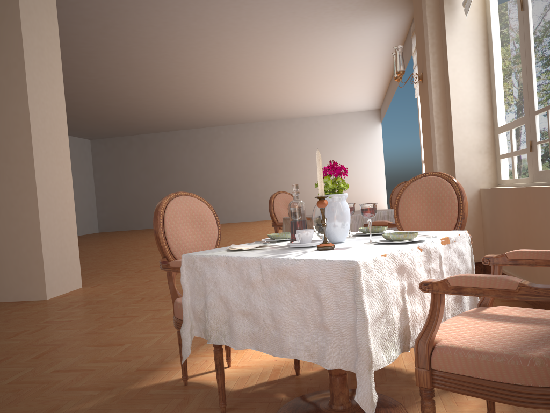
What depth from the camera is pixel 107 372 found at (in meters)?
2.55

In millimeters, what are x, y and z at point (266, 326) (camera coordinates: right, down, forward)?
(-28, 357, 1489)

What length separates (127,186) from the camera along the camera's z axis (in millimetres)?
20312

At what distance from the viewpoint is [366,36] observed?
9735mm

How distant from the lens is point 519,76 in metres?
3.55

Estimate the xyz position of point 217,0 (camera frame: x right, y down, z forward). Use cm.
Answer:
(-90, -330, 743)

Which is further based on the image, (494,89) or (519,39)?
(494,89)

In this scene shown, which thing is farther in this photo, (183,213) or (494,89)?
(494,89)

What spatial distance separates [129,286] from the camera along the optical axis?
5347mm

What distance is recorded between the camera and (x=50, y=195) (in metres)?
5.13

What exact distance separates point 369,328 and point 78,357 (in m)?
2.22

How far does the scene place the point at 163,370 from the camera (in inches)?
99.3

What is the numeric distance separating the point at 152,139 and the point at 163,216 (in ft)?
61.1

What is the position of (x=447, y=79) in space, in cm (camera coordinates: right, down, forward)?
(157, -120, 434)

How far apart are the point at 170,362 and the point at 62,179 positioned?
11.4 feet

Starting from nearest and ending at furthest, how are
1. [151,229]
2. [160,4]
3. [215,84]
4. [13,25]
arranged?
[13,25] → [160,4] → [215,84] → [151,229]

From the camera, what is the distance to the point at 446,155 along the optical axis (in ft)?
14.7

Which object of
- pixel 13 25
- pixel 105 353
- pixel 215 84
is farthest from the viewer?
pixel 215 84

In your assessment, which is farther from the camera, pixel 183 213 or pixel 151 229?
pixel 151 229

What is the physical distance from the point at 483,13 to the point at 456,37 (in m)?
0.30

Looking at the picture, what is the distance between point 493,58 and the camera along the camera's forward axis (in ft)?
13.5

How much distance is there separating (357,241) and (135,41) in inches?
333

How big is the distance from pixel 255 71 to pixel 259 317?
10.9 m
